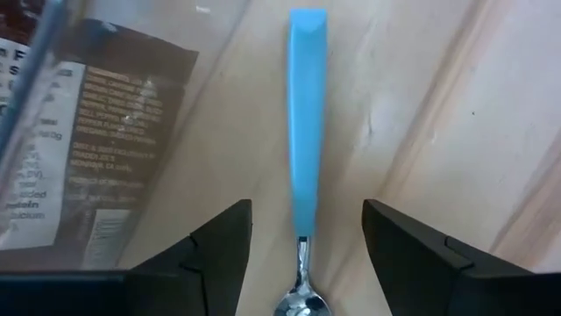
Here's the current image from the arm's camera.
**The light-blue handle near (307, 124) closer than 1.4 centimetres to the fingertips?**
no

